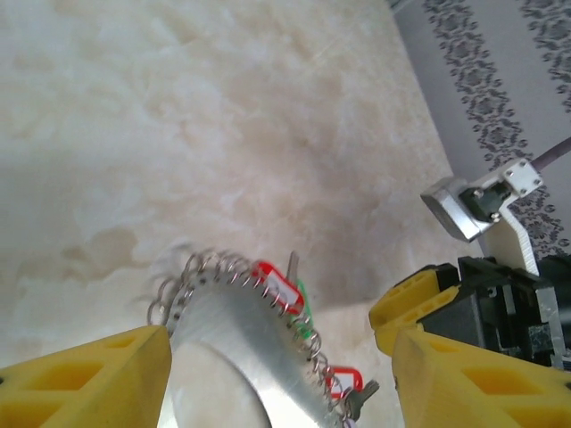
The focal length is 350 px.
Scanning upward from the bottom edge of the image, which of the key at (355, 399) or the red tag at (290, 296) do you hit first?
The key
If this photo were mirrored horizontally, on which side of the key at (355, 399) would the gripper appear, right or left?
Right
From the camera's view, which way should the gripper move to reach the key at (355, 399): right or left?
Right
